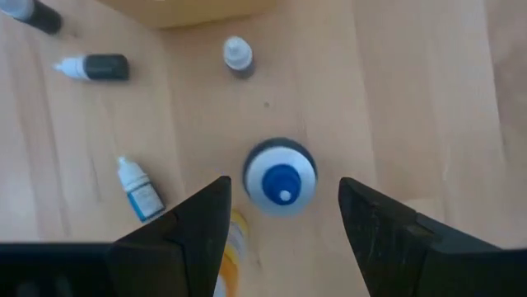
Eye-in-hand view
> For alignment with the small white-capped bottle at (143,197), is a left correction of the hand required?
yes
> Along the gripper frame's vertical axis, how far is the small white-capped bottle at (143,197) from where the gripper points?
down: 4.0 cm
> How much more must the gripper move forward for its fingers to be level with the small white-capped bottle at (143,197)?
6.3 cm
